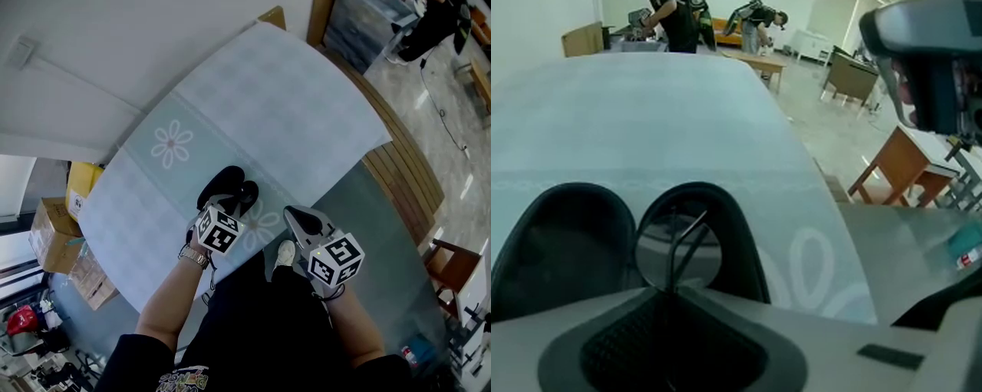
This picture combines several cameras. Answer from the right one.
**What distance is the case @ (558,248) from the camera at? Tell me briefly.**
It's roughly 8.9 cm from the lens.

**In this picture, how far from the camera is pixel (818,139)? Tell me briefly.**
About 242.0 cm.

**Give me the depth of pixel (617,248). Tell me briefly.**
Somewhere near 11.5 cm.

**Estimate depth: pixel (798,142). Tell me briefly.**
Depth: 26.7 cm.

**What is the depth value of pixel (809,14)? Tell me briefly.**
Around 399.8 cm.

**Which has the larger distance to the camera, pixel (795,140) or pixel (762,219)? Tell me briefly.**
I'd go with pixel (795,140).

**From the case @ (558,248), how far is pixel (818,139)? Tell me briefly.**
It's about 264.9 cm.

